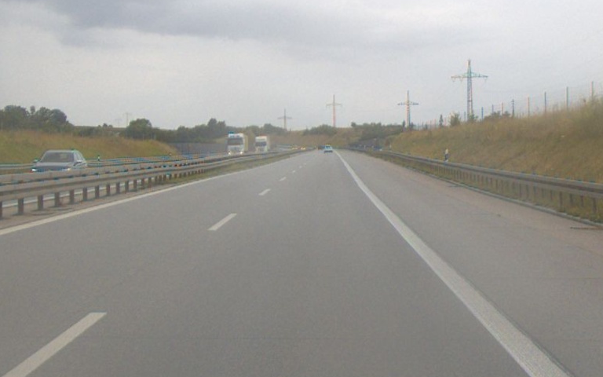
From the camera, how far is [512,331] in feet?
35.3

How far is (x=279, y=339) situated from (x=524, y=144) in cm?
4681

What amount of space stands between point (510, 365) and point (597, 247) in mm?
11604

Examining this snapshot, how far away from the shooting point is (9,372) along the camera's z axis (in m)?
8.69

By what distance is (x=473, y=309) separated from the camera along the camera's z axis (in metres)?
12.2

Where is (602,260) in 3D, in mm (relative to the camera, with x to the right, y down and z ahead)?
(4180, 951, 17509)

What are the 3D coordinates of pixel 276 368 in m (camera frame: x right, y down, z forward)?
(-0.17, 1.20, 8.93)

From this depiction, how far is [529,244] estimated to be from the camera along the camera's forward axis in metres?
20.1

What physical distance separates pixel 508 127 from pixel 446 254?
49156 millimetres

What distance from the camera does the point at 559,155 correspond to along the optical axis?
44133 mm

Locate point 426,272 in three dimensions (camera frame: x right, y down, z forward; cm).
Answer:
(158, 100, 1592)

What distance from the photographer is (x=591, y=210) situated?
27.7 meters

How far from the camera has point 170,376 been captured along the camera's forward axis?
858cm

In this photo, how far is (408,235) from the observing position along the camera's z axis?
22.6 metres

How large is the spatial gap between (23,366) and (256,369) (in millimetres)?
1637

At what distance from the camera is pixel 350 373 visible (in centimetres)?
869
